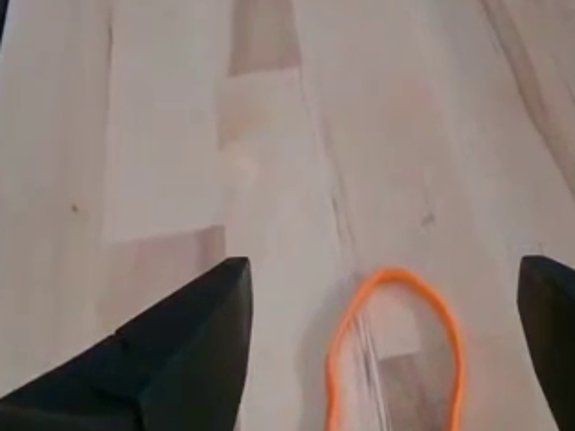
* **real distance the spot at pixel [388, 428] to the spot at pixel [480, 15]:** 7.0 inches
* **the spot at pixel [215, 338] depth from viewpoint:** 3.3 inches
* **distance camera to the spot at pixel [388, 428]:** 7.0 inches
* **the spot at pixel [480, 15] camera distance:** 9.9 inches
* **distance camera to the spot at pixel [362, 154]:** 8.8 inches
